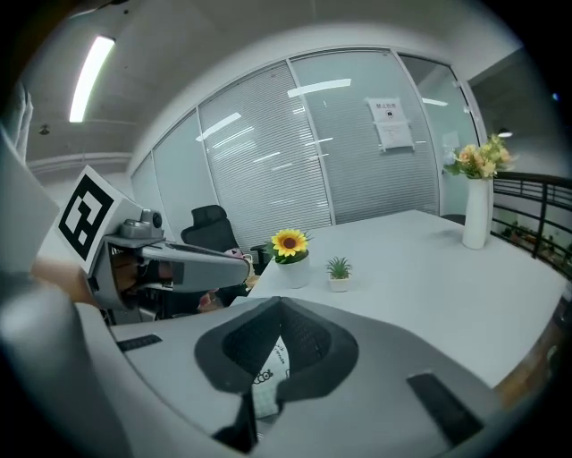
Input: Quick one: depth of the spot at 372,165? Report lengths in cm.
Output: 93.1cm.
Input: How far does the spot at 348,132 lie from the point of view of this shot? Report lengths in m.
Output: Roughly 0.906m from the viewpoint.
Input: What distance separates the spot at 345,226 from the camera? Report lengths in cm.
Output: Estimated at 83.4cm.
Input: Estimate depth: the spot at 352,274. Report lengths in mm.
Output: 379mm.
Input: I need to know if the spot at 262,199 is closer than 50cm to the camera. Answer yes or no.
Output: No.
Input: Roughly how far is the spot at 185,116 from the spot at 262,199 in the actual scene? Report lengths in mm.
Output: Around 1415mm, point to point.
